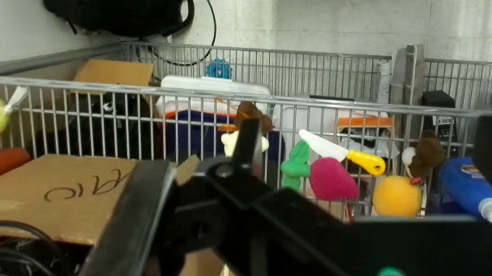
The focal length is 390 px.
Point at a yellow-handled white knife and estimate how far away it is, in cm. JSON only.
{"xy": [327, 148], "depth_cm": 56.9}
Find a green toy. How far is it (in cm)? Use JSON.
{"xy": [294, 167], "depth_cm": 58.1}
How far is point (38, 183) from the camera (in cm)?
52.5
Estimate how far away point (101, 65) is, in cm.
103.7
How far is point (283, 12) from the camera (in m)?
1.25
